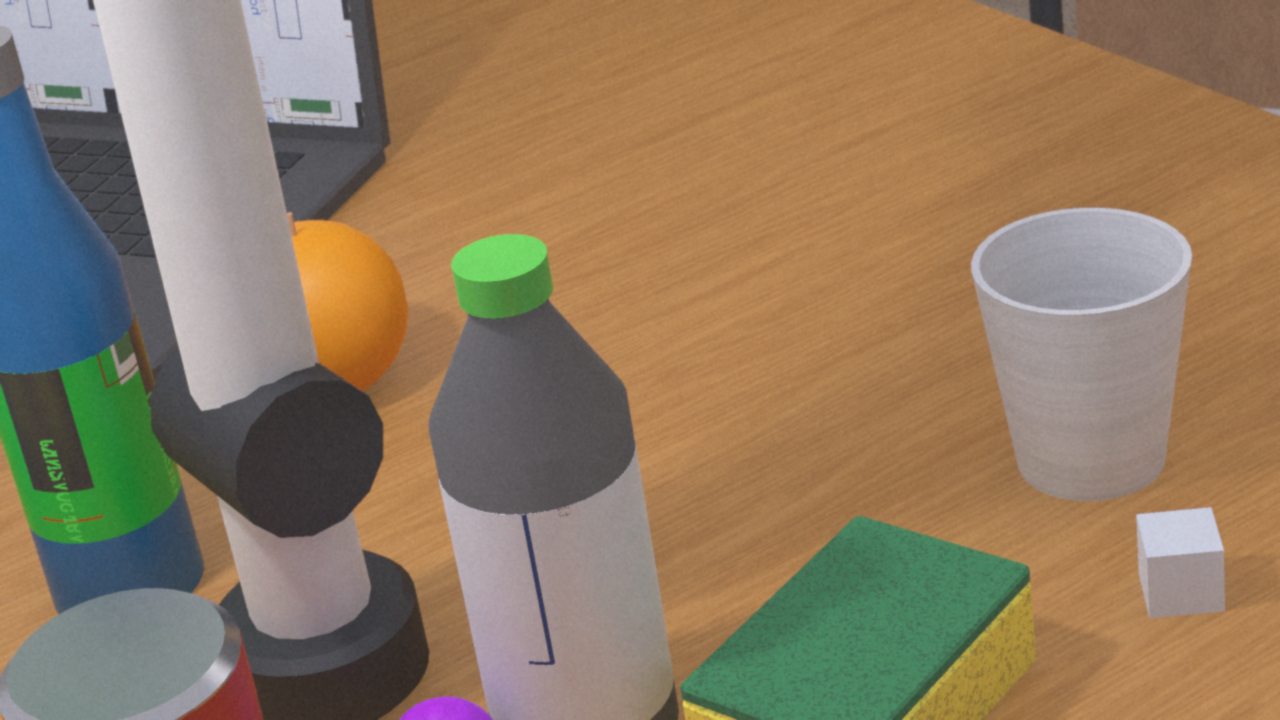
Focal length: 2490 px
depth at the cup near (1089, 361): 894 mm
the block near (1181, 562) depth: 859 mm
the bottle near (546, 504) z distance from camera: 780 mm
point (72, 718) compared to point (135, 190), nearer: point (72, 718)
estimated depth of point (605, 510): 791 mm
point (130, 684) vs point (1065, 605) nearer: point (130, 684)
